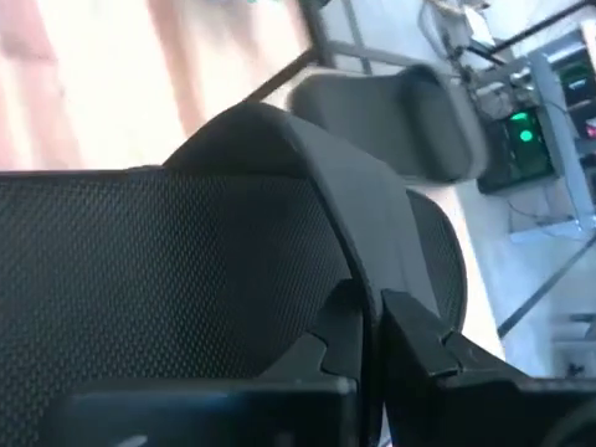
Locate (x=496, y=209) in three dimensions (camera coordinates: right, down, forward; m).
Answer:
(1.421, -0.102, 2.774)

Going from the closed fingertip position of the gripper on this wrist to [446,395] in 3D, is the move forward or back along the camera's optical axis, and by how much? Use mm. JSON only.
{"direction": "back", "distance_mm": 56}

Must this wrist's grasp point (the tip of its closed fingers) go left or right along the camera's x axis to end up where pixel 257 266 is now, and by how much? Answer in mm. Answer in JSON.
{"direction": "left", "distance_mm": 32}

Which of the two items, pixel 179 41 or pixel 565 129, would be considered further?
pixel 565 129

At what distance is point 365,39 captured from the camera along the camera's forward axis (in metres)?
2.159

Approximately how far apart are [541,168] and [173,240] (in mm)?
2825

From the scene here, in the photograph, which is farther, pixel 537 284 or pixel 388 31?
pixel 537 284

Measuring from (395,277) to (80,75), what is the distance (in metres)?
0.359

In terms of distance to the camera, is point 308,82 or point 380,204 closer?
point 380,204

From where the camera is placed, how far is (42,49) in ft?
1.132

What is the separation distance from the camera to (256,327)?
123mm

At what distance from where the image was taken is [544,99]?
2460 mm

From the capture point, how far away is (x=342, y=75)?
0.976 ft

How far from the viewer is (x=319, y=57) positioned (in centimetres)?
56.6

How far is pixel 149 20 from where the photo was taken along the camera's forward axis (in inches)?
16.28

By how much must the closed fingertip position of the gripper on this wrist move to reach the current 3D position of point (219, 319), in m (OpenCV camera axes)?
(-0.042, 0.009, 0.011)

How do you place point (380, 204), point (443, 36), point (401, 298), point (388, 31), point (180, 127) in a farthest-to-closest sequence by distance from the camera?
point (443, 36) → point (388, 31) → point (180, 127) → point (380, 204) → point (401, 298)

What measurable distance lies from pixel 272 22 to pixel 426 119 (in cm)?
27.5

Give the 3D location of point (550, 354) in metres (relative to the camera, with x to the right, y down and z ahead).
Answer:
(1.904, 0.988, 2.861)

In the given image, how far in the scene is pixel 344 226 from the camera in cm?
9.4

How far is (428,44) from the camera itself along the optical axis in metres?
2.640

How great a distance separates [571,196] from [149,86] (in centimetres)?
283.8

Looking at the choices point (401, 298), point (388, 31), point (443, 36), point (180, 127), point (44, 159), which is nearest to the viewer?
point (401, 298)

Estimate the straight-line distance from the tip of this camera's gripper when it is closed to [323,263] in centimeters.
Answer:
3.4

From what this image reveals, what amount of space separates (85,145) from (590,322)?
4.213m

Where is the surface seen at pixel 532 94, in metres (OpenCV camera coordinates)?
(1.581, -0.868, 2.589)

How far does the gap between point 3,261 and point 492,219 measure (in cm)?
296.0
